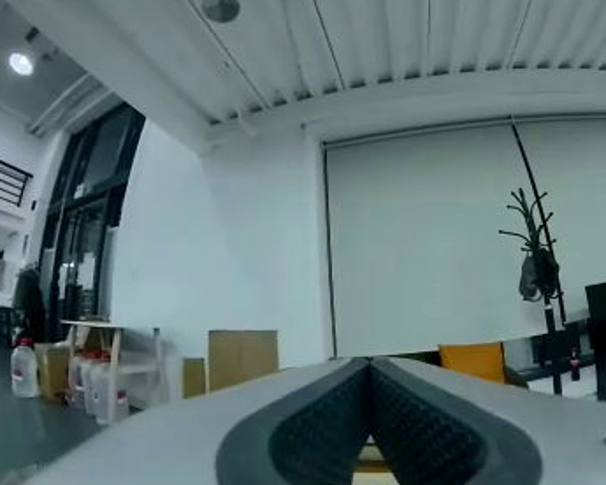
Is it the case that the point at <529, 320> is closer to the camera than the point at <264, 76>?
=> yes
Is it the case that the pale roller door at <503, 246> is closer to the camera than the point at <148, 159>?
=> yes
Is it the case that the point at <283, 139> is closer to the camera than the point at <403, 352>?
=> no
